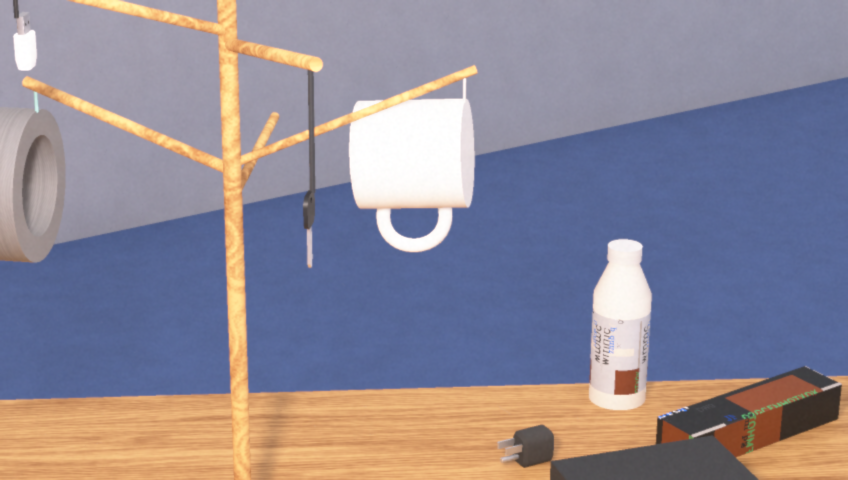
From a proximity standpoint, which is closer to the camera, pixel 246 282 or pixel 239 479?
pixel 239 479

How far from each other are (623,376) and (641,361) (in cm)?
2.1

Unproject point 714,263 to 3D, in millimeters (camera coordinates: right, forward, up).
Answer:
(595, 3575, -48)

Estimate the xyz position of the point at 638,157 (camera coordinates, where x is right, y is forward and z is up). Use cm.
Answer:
(51.7, 420.6, 19.9)

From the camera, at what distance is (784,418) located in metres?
1.510

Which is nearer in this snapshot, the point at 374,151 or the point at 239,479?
the point at 374,151

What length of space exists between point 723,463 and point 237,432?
0.367 metres

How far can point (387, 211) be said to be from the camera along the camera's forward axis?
50.15 inches

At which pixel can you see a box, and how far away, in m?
[757,412], 1.489 m

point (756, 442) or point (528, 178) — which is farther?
point (528, 178)

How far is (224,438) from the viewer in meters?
1.513

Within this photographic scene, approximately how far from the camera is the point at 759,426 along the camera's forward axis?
149.3 centimetres

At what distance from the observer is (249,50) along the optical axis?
114.8cm

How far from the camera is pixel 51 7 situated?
136.89 inches

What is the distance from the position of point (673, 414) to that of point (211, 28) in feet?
1.820

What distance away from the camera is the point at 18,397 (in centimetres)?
297.8

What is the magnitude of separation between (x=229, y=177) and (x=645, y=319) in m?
0.481

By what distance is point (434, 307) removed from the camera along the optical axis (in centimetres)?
335.2

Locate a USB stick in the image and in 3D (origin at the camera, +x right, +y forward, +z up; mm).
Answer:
(25, 43), at (-243, 1063, 120)
